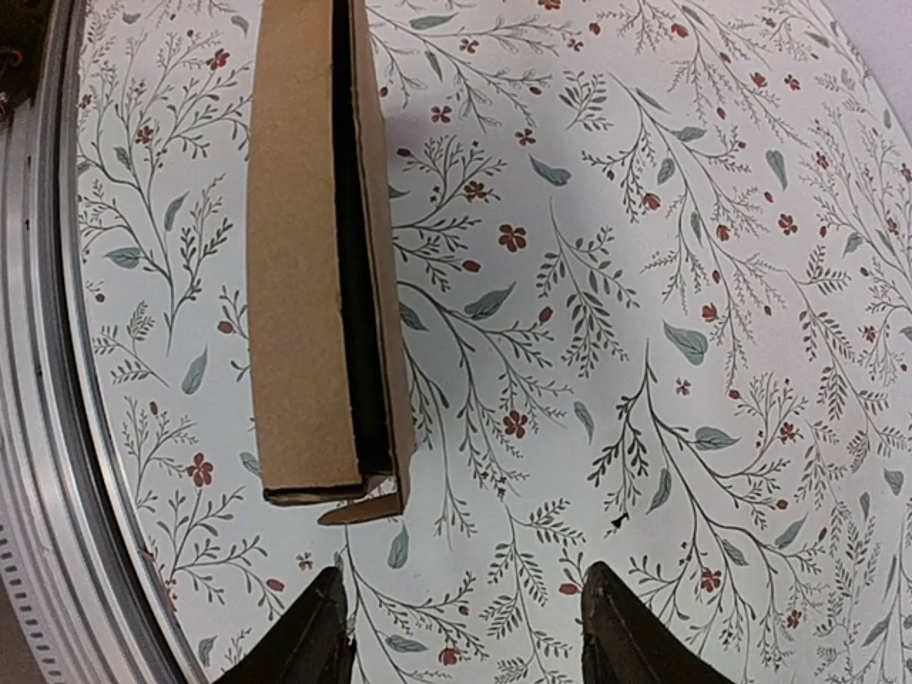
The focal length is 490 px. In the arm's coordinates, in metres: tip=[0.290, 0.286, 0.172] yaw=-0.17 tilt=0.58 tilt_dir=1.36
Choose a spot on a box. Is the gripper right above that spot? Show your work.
Box: at (328, 362)
Where the gripper would land: (455, 480)
Error right in the picture ≈ -0.034 m
Error up in the picture ≈ 0.052 m
Picture right, in the arm's axes = (cos(yaw), sin(yaw)) = (cos(-0.17), sin(-0.17)) = (0.986, -0.169)
Picture up, in the arm's axes = (-sin(yaw), cos(yaw)) = (0.169, 0.986)
Move = error right · picture right + error up · picture up = -0.034 · (0.986, -0.169) + 0.052 · (0.169, 0.986) = (-0.025, 0.057) m
Goal = tip + move = (0.290, 0.286) + (-0.025, 0.057) = (0.265, 0.343) m
Length of the move = √((-0.025)² + 0.057²) = 0.062 m
Lined up (within 0.02 m)? 0.062 ≥ 0.02, so no
